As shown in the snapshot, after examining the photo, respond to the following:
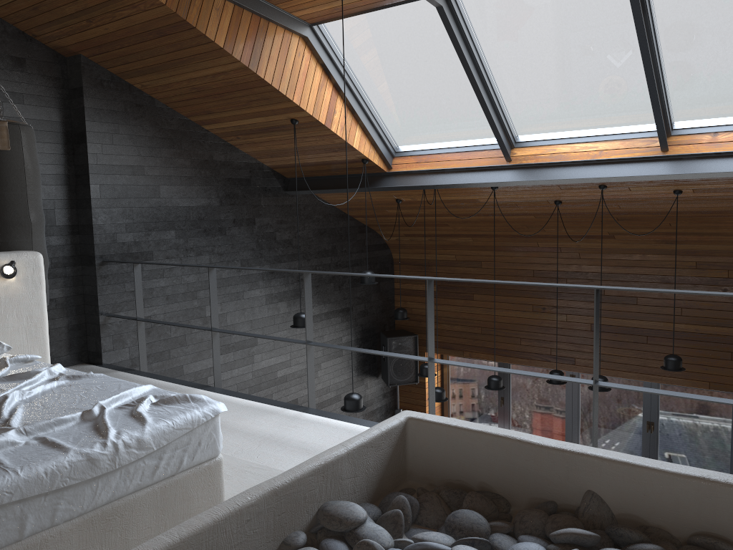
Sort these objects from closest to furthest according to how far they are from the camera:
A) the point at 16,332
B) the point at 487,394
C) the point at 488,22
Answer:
the point at 16,332 → the point at 488,22 → the point at 487,394

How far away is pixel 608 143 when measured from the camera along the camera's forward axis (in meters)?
5.30

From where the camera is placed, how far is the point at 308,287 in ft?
13.7

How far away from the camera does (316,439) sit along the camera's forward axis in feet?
11.9

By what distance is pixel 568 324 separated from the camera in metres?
7.82

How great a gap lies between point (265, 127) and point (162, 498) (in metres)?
4.46

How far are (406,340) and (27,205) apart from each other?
5346mm

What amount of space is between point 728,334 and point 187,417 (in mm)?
6451

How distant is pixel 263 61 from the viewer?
504 centimetres

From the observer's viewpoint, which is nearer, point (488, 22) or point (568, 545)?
point (568, 545)

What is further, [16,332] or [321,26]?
[321,26]

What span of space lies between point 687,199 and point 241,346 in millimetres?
4624

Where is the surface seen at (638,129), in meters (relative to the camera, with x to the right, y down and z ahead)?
(2.22, -1.17, 5.18)

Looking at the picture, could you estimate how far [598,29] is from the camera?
15.0 ft

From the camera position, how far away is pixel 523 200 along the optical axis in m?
6.57

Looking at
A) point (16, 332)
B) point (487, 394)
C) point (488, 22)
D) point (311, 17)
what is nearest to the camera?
point (16, 332)

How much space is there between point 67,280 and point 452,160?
3.65 m

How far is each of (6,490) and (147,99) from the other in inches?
186

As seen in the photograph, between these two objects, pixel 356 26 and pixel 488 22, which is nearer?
pixel 488 22

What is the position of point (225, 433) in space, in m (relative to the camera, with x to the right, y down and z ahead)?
(-0.83, 0.95, 3.76)

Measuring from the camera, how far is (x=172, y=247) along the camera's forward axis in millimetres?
6065

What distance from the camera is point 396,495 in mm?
2037

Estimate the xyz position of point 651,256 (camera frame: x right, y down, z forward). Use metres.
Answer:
(3.18, -0.20, 7.09)
